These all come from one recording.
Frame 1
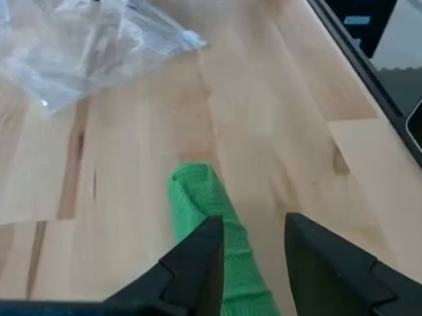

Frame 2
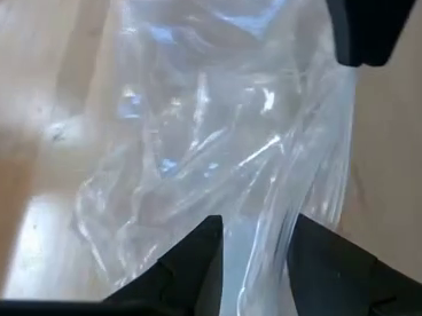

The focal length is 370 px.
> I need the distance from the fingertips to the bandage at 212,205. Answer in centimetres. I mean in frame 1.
Looks like 7.7 centimeters.
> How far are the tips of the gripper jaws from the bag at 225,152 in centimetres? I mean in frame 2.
The bag at 225,152 is 9.8 centimeters away.
